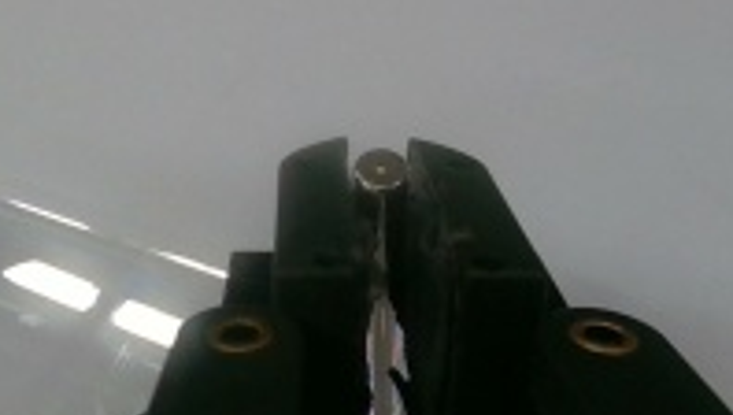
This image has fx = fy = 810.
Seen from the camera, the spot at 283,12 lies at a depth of 21 cm.
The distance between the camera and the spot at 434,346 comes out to 8 cm.
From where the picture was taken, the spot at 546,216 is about 17 cm away.
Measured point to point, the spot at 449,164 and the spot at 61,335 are 10 cm apart.
